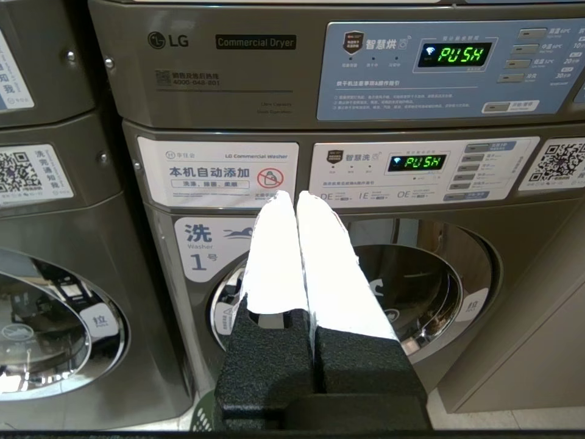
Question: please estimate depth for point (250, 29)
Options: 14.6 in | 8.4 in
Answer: 14.6 in

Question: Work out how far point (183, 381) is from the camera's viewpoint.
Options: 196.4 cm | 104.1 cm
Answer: 104.1 cm

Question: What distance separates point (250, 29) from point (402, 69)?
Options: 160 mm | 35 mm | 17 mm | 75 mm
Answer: 160 mm

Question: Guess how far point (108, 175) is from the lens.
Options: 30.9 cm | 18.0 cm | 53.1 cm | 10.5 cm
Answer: 53.1 cm

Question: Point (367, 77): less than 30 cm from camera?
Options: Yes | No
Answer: No

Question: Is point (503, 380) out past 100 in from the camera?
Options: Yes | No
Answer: No

